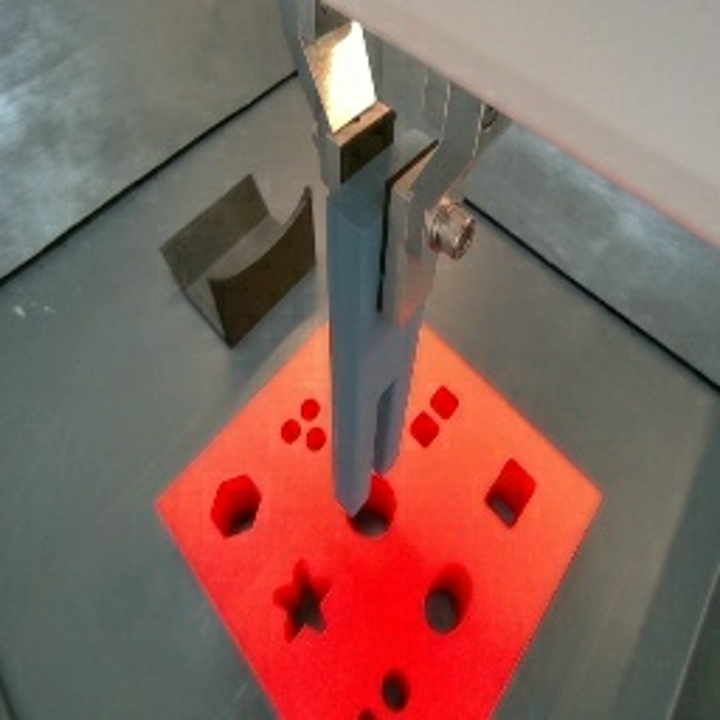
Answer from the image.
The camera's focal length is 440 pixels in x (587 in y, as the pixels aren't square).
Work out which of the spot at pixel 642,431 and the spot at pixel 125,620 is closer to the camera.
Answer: Looking at the spot at pixel 642,431 and the spot at pixel 125,620, the camera sits closer to the spot at pixel 125,620.
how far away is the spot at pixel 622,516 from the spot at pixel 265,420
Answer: A straight line from the spot at pixel 265,420 to the spot at pixel 622,516 would be 29.5 cm long.
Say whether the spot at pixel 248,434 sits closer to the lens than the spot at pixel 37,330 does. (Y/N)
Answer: Y
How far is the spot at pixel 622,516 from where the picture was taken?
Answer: Seen from the camera, the spot at pixel 622,516 lies at a depth of 35.7 cm.
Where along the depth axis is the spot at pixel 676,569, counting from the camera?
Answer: The spot at pixel 676,569 lies at roughly 33.8 cm from the camera.
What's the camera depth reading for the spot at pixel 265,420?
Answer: The camera's distance to the spot at pixel 265,420 comes out to 34.1 cm.
